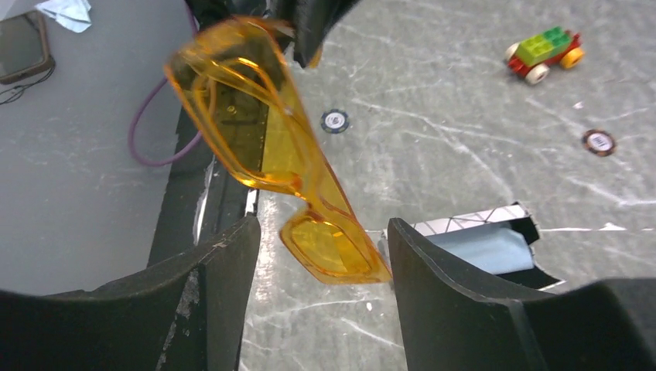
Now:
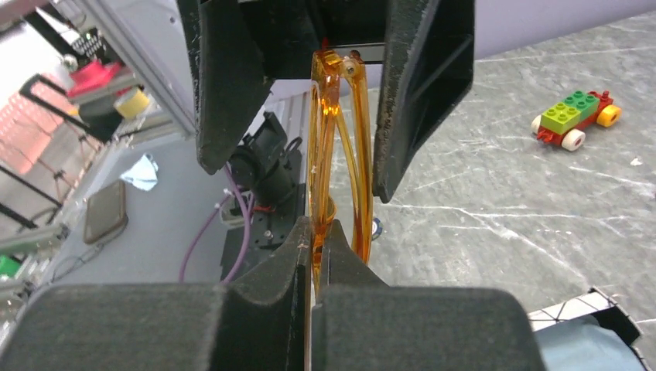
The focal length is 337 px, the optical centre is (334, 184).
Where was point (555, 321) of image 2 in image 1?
[484, 222]
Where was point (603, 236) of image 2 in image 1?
[534, 163]
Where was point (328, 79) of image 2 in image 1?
moved
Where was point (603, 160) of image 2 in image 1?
[554, 98]
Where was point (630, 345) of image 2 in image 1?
[529, 245]
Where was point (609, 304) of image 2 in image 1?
[525, 215]
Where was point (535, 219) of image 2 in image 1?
[486, 140]
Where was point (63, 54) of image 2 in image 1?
out of view
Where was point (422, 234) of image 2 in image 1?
[386, 135]
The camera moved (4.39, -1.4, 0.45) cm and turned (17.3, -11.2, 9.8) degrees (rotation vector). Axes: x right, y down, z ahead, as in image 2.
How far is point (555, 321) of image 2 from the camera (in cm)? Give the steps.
In image 1: (484, 222)
Lens distortion: small
Without the rotation = (484, 222) rotated by (-17.3, 11.2, -9.8) degrees = (603, 305)
Parallax in x = 603 − 555 = 48 px
Pixels from centre = 603 − 334 = 269 px
Depth = (focal length × move right − pixels from centre × move ahead) / parallax = (337 × 4.39 − 269 × 0.45) / 48 = (1479.43 − 121.05) / 48 = 1358.38 / 48 = 28.3 cm
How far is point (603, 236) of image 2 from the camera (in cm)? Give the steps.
In image 1: (534, 163)
Lens distortion: small
Without the rotation = (534, 163) rotated by (-17.3, 11.2, -9.8) degrees = (641, 224)
Parallax in x = 641 − 603 = 38 px
Pixels from centre = 641 − 334 = 307 px
Depth = (focal length × move right − pixels from centre × move ahead) / parallax = (337 × 4.39 − 307 × 0.45) / 38 = (1479.43 − 138.15) / 38 = 1341.28 / 38 = 35.3 cm
